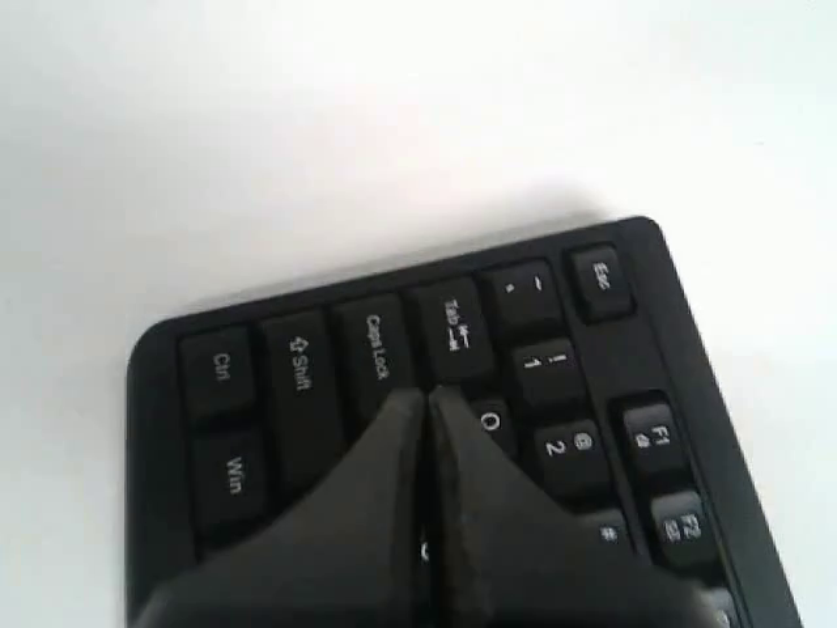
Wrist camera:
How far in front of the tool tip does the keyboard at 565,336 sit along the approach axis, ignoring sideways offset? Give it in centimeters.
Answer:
Still 3.6 centimeters.
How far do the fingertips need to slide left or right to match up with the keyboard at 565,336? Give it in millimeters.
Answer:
Should be 34 millimeters to the right.
